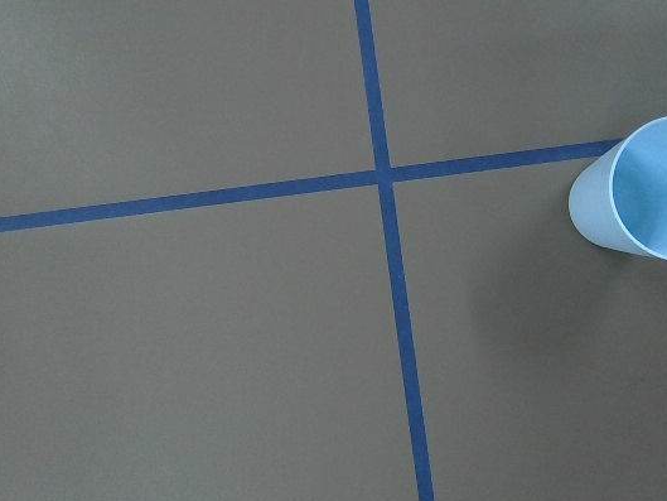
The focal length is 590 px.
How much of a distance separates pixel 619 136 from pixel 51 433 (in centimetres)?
43.5

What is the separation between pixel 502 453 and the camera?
0.393m

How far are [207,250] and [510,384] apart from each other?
0.222m

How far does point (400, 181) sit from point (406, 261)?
0.180 ft

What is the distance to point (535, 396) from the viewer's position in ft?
1.290

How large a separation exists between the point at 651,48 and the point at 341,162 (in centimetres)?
22.4

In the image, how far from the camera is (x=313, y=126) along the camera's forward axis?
0.400 metres

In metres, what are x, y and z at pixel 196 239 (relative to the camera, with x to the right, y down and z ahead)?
(-0.094, -0.008, 0.399)

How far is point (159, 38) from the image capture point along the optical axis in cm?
40.3

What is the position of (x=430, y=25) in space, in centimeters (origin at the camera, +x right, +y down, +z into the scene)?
(6.7, -15.5, 40.1)

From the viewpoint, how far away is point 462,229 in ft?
1.301

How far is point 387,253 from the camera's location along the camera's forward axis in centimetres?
39.7

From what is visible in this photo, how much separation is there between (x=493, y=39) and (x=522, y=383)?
0.763 feet

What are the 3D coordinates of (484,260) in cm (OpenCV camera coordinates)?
(10.1, 0.7, 39.6)

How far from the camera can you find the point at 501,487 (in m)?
0.392

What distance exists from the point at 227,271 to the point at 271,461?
130mm

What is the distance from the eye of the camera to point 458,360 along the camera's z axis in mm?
394

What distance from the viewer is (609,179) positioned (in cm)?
31.0
